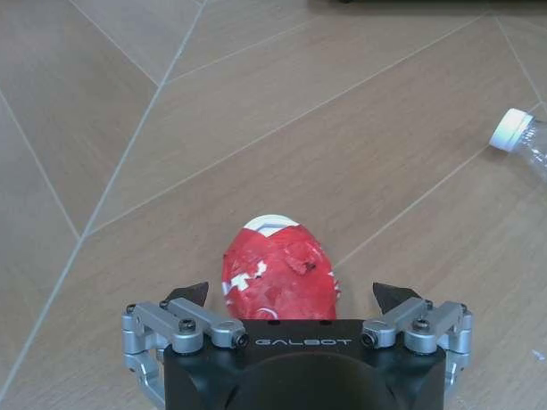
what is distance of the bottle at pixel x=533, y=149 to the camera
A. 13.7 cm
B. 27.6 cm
B. 27.6 cm

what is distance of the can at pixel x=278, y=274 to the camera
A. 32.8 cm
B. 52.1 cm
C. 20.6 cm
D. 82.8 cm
C. 20.6 cm

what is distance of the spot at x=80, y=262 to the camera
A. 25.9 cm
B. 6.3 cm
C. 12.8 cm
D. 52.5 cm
A. 25.9 cm

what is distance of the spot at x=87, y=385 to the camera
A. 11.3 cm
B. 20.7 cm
B. 20.7 cm

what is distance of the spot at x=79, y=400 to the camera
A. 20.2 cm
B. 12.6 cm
A. 20.2 cm

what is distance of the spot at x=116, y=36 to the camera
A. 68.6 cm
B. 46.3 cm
B. 46.3 cm

